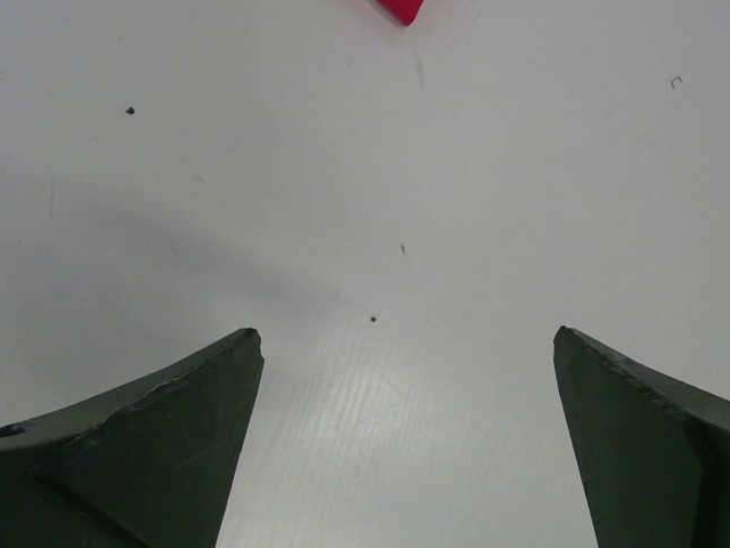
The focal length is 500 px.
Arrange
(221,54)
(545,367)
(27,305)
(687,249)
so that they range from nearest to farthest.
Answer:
(27,305) → (221,54) → (545,367) → (687,249)

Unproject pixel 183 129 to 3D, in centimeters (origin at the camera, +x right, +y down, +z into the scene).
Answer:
(-9.5, -7.6, 27.2)

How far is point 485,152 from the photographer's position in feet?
1.087

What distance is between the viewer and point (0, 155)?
0.809 ft

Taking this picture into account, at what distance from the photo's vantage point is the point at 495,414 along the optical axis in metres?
0.319

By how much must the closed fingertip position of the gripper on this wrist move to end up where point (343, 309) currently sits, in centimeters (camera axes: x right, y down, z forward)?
(-2.5, 0.1, 14.4)

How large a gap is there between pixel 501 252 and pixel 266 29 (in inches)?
7.81

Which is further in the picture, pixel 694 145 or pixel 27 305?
pixel 694 145

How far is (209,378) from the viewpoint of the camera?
11.5cm

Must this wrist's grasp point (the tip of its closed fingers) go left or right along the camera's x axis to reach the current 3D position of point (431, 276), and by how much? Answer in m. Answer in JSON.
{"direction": "right", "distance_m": 0.029}

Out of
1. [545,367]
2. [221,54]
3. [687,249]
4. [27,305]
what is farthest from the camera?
[687,249]

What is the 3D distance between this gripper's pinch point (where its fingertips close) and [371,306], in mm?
150

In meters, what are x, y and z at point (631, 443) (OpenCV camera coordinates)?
(0.053, 0.034, 0.092)

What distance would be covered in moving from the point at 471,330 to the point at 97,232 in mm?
217

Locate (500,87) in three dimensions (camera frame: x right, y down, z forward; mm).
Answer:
(95, -130, 339)

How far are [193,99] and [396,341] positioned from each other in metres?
0.176

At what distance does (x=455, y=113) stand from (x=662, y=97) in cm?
20.4

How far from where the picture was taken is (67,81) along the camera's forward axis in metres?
0.257

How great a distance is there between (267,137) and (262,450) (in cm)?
17.2

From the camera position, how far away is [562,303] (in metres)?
0.343

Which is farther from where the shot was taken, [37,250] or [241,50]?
[241,50]

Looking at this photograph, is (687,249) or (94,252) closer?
(94,252)

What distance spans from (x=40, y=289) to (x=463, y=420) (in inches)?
9.47

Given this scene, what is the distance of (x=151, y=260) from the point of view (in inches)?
10.34

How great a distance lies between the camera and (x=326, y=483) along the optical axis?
281mm

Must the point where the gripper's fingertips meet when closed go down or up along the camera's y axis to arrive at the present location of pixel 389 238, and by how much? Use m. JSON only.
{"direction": "up", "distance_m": 0.042}

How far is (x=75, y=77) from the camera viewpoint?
0.848 ft
